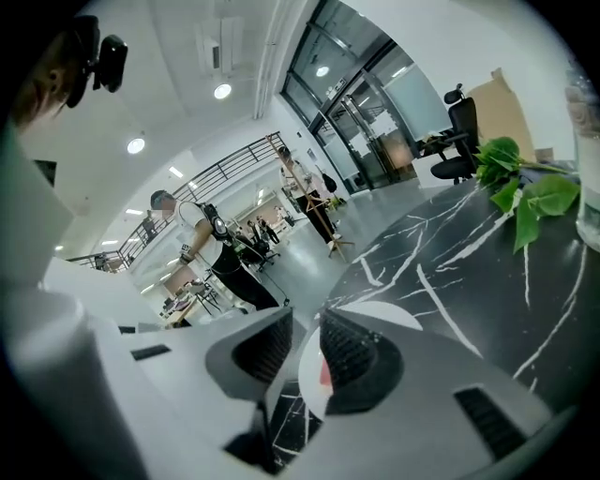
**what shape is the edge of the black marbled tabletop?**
Its edge looks curved, like a round or oval table.

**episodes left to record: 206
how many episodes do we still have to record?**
There are 206 episodes left to record.

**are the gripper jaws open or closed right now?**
Slightly open

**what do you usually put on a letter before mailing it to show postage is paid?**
A stamp

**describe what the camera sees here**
A tilted fisheye view past a gripper's jaws shows a black marbled table with green leaves on it, and people standing in a bright office-like room with glass doors behind.

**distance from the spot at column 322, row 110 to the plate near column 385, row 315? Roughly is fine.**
477 cm

